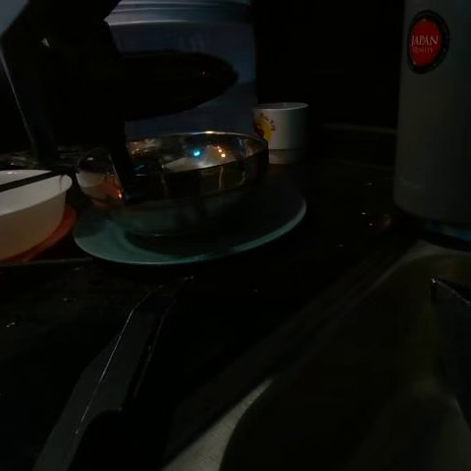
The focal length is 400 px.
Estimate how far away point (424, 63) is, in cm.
33.8
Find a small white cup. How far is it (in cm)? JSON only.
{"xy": [280, 123], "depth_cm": 57.0}
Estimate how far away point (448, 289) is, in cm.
9.9
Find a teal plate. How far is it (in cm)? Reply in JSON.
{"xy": [278, 211], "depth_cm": 38.3}
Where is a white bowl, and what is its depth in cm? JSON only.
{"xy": [10, 221], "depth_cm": 31.4}
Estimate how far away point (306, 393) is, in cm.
29.1
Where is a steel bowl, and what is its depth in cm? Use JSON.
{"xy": [195, 177], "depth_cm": 30.6}
